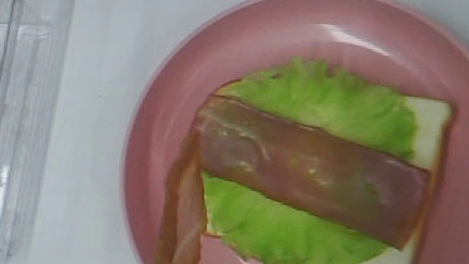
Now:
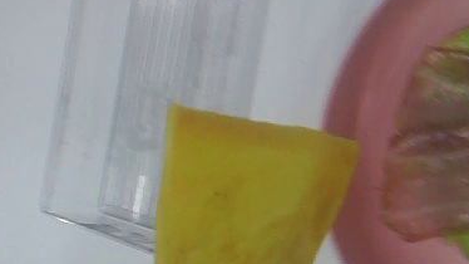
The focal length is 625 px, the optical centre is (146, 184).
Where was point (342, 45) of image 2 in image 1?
[133, 86]
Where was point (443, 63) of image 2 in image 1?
[219, 106]
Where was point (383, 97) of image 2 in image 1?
[169, 130]
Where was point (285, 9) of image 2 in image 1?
[82, 50]
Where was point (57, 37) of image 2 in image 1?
out of view
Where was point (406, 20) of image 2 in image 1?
[187, 70]
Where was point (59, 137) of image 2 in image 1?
out of view
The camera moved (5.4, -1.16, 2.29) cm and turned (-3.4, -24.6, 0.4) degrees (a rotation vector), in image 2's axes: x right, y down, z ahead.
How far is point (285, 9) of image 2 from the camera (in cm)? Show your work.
Same point in image 1: (82, 50)
Lens distortion: small
Corrected for the turn = (82, 50) rotated by (3.4, 24.6, -0.4) degrees = (358, 2)
Parallax in x = 358 - 285 = 73 px
Pixels from centre = 358 - 146 = 212 px
Depth = (focal length * move right - pixels from centre * move ahead) / parallax = (625 * 5.4 - 212 * 2.29) / 73 = (3375 - 485.48) / 73 = 2889.52 / 73 = 39.6 cm
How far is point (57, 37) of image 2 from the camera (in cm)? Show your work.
Same point in image 1: out of view, so can't triangulate
Estimated depth ~ 56.6 cm
